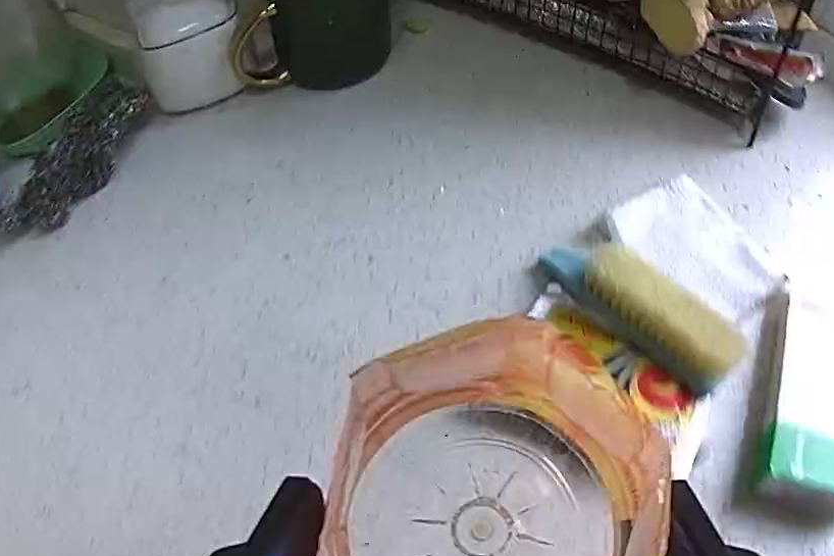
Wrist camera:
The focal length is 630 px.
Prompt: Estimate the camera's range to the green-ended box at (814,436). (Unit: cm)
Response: Maybe 23.8 cm.

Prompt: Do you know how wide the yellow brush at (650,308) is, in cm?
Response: The yellow brush at (650,308): about 3.7 cm.

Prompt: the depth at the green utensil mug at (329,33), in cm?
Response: I'd say 36.8 cm.

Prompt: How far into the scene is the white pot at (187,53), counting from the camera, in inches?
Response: Estimated at 13.9 in.

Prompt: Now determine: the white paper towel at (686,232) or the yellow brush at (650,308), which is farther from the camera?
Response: My answer is the white paper towel.

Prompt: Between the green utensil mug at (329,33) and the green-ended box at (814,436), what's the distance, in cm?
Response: My estimate is 36.0 cm.

